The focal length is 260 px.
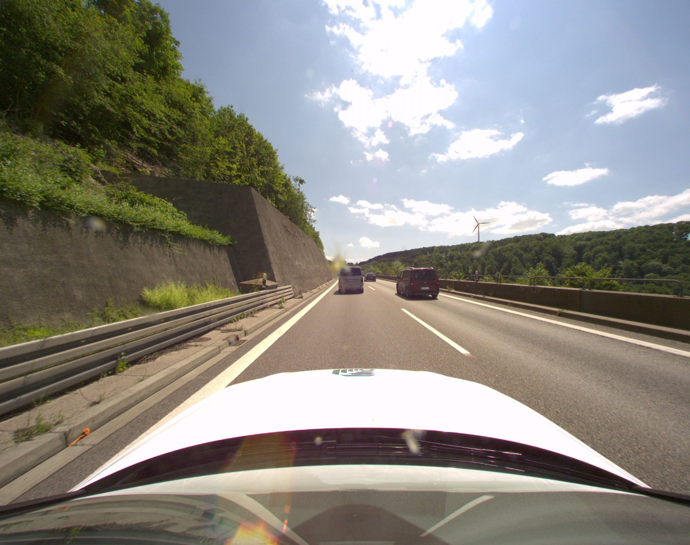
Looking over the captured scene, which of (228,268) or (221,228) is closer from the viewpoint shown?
(228,268)

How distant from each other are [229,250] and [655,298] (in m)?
14.4

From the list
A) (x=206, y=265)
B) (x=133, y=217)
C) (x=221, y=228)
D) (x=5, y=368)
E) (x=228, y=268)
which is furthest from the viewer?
(x=221, y=228)

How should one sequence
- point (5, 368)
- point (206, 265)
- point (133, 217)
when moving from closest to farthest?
1. point (5, 368)
2. point (133, 217)
3. point (206, 265)

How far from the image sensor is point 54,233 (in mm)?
4760

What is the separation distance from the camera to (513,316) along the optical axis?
896 centimetres

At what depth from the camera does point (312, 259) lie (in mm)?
27905

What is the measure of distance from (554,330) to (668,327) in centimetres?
223

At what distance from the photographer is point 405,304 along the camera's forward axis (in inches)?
483

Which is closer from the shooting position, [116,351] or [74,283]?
[116,351]

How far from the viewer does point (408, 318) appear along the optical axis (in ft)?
27.8

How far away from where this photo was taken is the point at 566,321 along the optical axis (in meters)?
7.64

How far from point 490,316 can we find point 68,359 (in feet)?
33.6

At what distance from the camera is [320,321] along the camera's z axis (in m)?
8.07

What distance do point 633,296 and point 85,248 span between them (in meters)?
13.2

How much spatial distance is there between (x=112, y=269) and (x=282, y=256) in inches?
380

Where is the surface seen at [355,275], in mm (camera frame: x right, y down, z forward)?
(379, 283, 17925)

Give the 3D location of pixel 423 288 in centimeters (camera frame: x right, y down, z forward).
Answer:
(399, 94, 1400)

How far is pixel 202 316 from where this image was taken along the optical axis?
5.74 meters

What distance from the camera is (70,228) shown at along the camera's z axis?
5.09m

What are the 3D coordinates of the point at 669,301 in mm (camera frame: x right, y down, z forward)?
(7636, 719, 6158)

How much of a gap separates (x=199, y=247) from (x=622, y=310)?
1349cm

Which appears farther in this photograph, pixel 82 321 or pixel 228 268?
pixel 228 268
